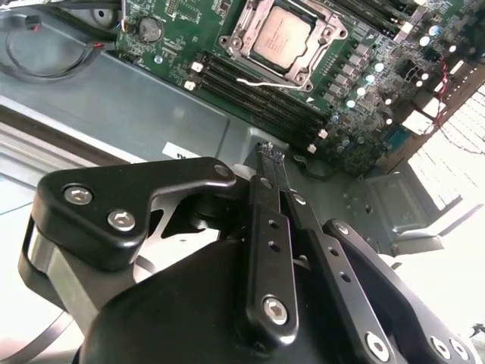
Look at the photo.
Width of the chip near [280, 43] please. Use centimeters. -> The chip near [280, 43]: about 4.4 cm.
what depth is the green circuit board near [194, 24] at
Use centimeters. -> I'd estimate 28.2 cm.
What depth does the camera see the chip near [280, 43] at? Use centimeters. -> Close to 27.5 cm.
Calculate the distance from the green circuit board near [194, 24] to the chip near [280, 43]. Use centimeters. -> 8.4 cm
